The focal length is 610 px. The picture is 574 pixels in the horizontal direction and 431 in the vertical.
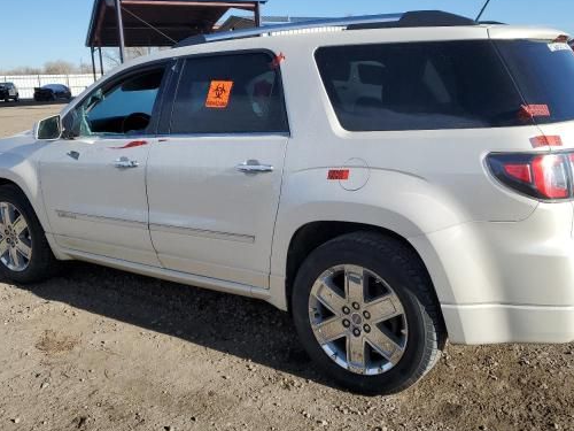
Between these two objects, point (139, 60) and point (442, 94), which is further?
point (139, 60)

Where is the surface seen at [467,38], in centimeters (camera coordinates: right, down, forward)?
(84, -83, 282)

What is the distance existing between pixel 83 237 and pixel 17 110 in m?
35.0

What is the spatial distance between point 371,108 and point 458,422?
1569 millimetres

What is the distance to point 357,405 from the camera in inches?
122

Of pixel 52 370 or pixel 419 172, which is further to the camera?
pixel 52 370

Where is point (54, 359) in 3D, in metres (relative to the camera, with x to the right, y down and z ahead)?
(-1.39, 0.86, 3.72)

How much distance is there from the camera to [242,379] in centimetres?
339

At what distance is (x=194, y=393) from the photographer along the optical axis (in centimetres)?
326

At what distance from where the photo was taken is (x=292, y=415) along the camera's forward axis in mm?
3025

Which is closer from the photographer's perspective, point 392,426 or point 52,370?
point 392,426

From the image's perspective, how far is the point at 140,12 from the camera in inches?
966

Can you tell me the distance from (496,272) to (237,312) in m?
2.09

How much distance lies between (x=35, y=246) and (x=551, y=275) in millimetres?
3804

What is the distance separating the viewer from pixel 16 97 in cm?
4835

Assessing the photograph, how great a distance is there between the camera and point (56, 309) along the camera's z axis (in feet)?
14.7

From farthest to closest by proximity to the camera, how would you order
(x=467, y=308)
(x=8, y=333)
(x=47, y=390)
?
(x=8, y=333)
(x=47, y=390)
(x=467, y=308)

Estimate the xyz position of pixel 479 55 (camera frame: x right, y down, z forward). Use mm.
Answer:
(886, -735, 2780)

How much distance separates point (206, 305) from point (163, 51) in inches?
70.2

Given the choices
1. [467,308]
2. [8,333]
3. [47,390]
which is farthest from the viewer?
[8,333]

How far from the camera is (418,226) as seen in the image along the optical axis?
2778 millimetres

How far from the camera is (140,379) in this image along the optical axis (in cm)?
343

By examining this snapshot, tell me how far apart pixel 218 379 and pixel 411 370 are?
1.08 meters
